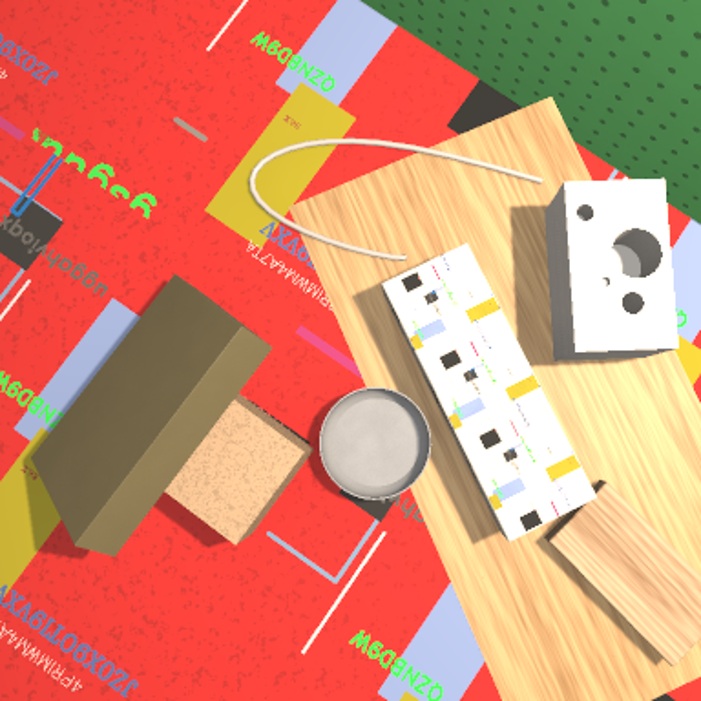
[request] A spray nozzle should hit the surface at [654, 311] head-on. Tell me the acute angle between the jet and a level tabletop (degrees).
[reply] approx. 89°
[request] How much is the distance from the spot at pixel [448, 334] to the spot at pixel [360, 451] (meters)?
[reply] approx. 0.107 meters
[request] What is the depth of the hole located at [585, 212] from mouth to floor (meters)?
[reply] approx. 0.021 meters
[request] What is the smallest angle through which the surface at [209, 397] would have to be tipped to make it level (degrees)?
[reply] approx. 51°
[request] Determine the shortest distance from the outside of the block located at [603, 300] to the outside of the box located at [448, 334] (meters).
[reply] approx. 0.026 meters
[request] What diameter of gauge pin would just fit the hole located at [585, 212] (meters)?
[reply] approx. 0.011 meters
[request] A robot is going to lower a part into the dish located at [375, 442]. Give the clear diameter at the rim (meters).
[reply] approx. 0.075 meters
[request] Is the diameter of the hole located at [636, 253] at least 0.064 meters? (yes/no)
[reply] no
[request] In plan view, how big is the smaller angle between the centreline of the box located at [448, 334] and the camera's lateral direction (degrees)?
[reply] approx. 64°
